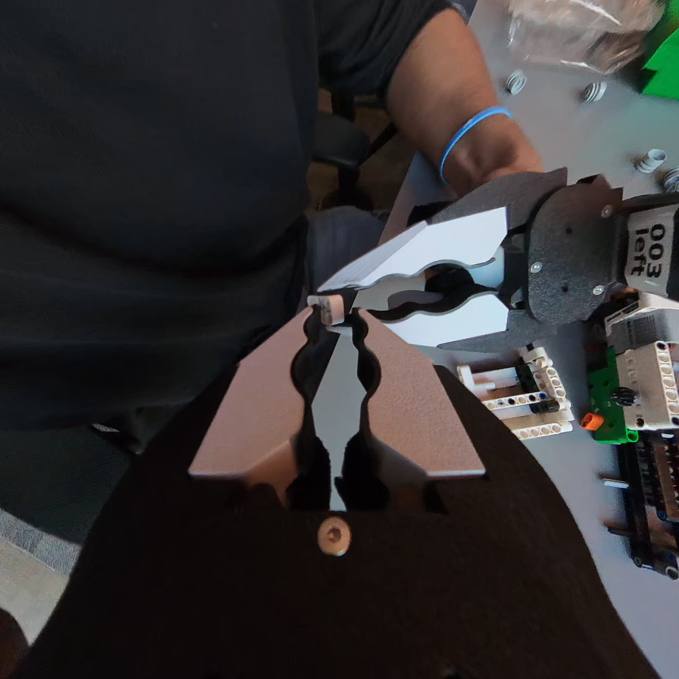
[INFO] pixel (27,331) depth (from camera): 18.2 centimetres
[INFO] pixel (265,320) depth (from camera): 34.5 centimetres
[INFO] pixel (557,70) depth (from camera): 37.0 centimetres
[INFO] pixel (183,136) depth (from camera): 18.9 centimetres
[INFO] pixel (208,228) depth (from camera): 23.1 centimetres
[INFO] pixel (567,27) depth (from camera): 36.1 centimetres
